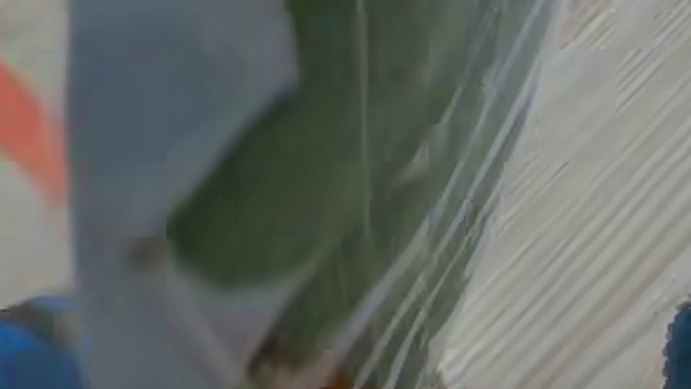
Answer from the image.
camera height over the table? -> The lens's height over the table is 20.7 cm.
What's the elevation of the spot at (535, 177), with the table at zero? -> Measured up from the table, the spot at (535, 177) is at 0.0 cm.
